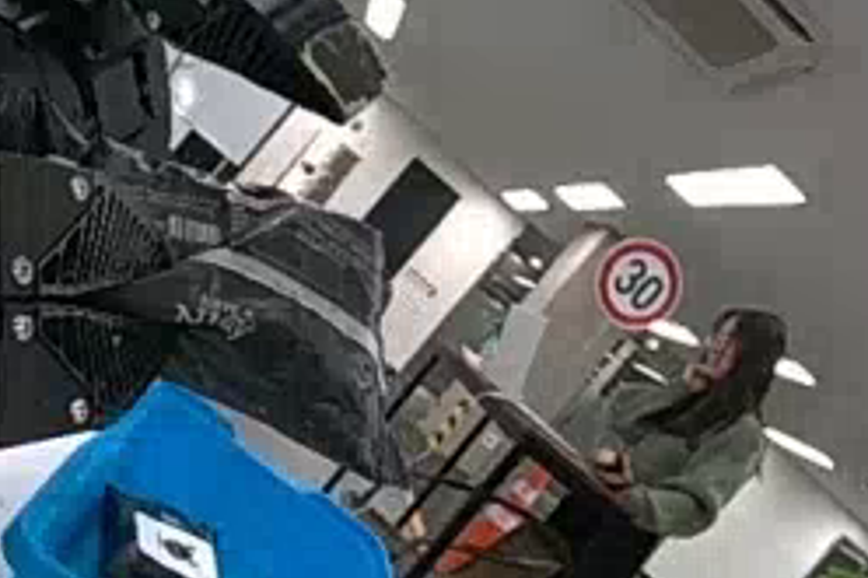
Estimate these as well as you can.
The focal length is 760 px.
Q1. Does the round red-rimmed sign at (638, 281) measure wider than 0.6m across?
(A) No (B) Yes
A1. A

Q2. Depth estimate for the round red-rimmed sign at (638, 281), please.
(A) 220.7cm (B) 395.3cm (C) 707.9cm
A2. B

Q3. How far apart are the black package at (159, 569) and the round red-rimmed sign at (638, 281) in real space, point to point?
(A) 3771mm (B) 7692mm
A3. A

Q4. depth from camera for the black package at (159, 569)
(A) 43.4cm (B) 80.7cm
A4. A

